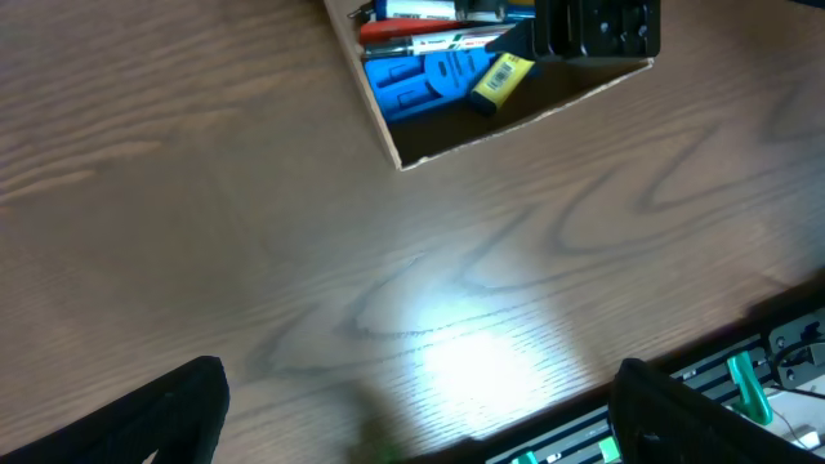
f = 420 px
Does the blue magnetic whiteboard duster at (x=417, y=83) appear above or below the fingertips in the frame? Above
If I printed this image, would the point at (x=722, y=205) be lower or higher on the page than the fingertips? Higher
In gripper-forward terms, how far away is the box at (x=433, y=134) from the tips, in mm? 302 mm
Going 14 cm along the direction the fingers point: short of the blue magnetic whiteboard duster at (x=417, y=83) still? Yes
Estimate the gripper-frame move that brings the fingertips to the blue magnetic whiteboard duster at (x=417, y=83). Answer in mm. 1 mm right / 31 mm up / 294 mm forward
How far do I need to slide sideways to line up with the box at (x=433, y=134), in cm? 1.6 cm right
